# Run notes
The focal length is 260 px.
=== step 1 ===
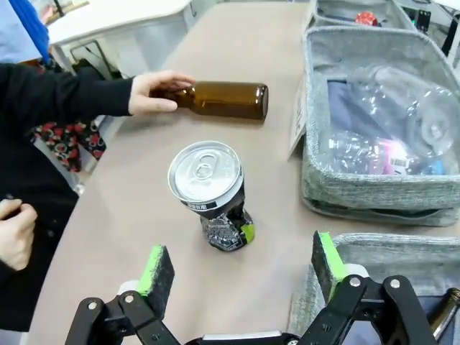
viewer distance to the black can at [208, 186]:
17.9 centimetres
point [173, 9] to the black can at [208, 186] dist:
89.5 centimetres
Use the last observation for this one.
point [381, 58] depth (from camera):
36.7 centimetres
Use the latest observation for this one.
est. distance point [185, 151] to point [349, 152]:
17.8 centimetres
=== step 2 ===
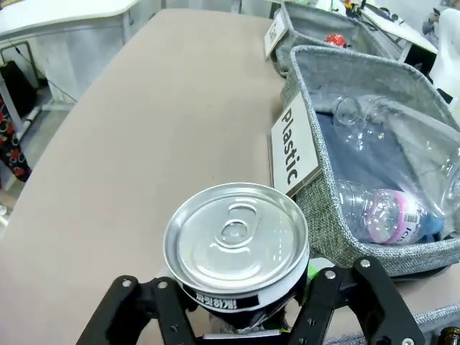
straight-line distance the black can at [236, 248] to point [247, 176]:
18.7 centimetres
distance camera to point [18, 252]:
19.4 centimetres
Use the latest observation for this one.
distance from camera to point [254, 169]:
29.8 centimetres
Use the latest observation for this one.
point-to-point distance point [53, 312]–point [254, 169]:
25.9 centimetres
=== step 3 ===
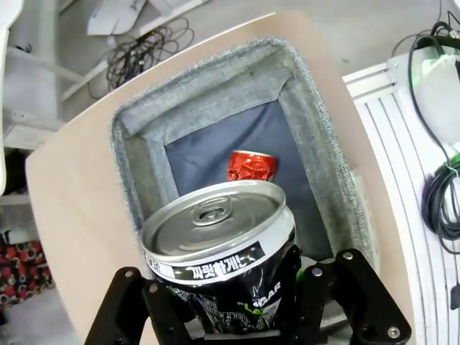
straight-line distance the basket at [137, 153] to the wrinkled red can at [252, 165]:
14.3 centimetres
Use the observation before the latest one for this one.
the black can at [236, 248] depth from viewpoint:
10.5 centimetres
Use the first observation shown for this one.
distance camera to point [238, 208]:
22.4 centimetres
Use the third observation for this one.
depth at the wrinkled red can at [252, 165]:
26.8 centimetres
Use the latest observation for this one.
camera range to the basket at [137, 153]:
30.6 centimetres
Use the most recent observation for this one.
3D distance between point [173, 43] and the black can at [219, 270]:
147.0 centimetres
